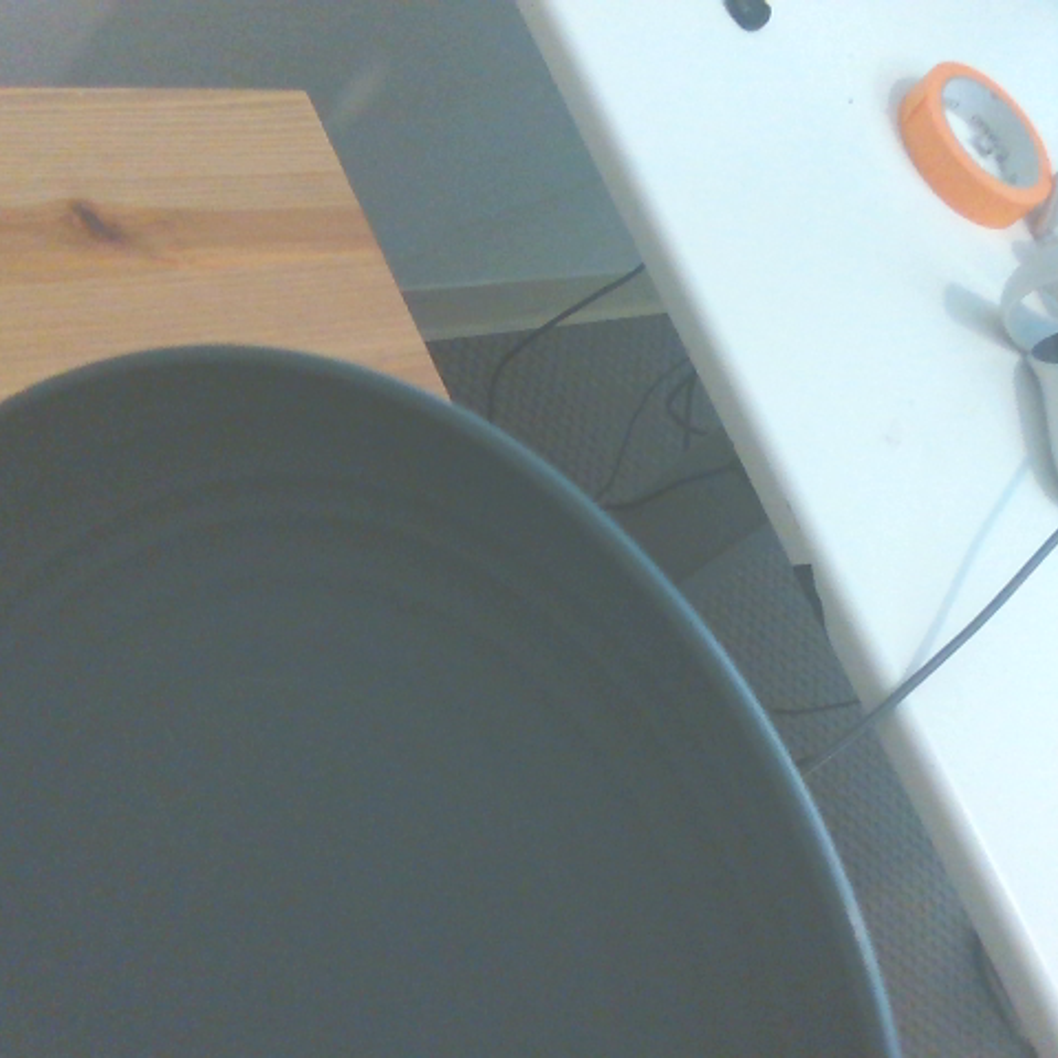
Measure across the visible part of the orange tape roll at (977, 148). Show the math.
True size ~ 10.0 cm
Opposite edges: (920, 82), (1027, 208)
Size in the image = sqrt((1027 - 920)**2 + (208 - 82)**2) = 165 px
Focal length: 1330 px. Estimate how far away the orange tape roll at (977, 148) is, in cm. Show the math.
Distance from the camera = focal length * true size / size in the image = 1330 * 10.0 / 165 = 80.6 cm
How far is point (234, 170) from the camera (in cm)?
54.0
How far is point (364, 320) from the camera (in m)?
0.54
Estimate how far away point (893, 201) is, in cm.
78.2
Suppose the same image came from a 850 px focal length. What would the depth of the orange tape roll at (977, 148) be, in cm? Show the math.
Distance from the camera = focal length * true size / size in the image = 850 * 10.0 / 165 = 51.5 cm
